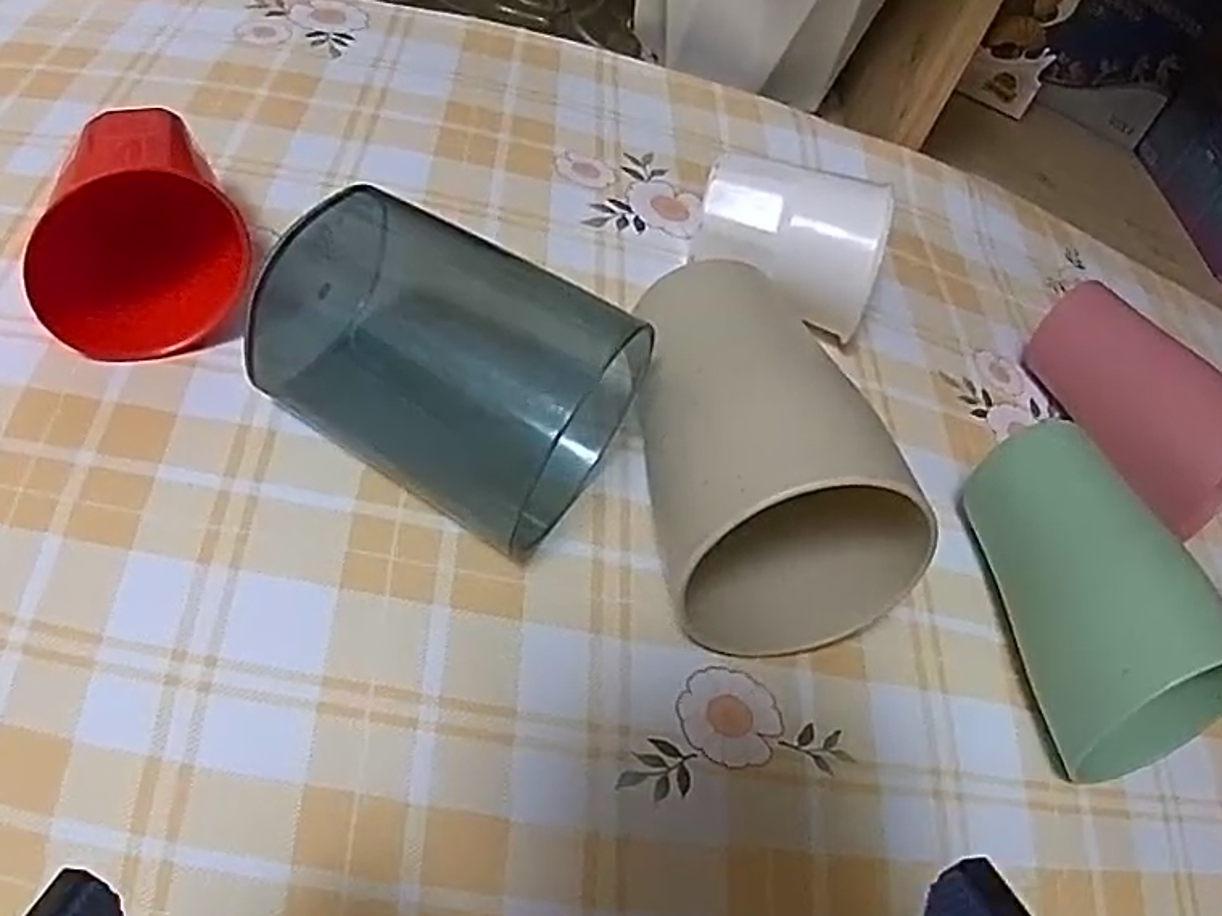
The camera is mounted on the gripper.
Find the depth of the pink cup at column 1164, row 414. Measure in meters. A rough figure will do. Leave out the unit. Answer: 0.33
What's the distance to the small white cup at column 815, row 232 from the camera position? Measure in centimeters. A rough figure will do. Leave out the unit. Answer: 32
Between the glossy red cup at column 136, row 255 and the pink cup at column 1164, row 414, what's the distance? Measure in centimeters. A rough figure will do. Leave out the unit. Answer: 38
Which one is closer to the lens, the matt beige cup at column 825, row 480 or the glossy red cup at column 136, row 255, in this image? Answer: matt beige cup
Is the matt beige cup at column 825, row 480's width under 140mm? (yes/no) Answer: Yes.
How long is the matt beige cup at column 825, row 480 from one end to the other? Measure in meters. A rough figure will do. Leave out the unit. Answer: 0.12
